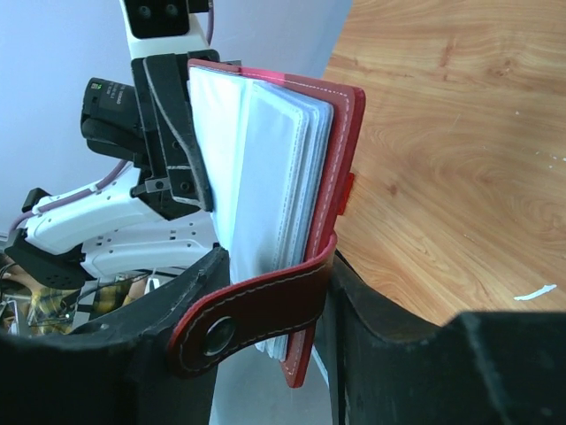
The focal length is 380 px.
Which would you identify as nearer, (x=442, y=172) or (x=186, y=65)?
(x=186, y=65)

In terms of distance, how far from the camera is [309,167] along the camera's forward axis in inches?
4.27

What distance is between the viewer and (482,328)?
33mm

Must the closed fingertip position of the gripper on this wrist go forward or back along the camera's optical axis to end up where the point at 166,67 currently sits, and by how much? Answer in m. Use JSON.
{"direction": "forward", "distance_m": 0.108}

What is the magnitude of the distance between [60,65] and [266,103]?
684 millimetres

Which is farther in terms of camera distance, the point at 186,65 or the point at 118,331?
the point at 186,65

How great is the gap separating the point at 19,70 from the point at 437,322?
29.23 inches

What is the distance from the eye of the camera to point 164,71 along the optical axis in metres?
0.256

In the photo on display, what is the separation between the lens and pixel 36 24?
2.037ft

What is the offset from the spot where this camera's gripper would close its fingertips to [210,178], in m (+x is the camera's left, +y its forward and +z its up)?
(0.037, 0.065, 0.036)

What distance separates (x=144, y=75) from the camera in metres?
0.263

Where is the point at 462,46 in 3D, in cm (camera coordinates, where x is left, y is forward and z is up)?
(-20.1, 41.9, 18.6)

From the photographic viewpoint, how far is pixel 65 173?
73.2cm

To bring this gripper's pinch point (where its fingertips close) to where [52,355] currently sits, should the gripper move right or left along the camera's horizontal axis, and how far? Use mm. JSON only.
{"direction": "left", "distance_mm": 24}

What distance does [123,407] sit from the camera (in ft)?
0.202

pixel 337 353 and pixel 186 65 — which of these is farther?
pixel 186 65

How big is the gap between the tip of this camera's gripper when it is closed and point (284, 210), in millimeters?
36

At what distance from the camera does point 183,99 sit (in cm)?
25.3

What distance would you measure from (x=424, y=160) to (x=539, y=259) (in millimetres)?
174

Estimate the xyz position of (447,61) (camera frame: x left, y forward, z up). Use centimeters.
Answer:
(-19.1, 43.2, 17.5)

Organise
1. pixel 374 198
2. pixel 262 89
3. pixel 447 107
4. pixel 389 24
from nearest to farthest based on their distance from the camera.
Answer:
pixel 262 89, pixel 447 107, pixel 374 198, pixel 389 24

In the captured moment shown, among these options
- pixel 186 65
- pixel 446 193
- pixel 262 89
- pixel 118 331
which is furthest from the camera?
pixel 446 193

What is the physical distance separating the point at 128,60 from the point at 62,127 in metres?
0.175

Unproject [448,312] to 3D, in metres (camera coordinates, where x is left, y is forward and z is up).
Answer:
(-0.156, 0.353, -0.094)

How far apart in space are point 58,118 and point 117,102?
449 millimetres

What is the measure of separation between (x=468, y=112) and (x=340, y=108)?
34.4cm

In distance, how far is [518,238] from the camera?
0.309 metres
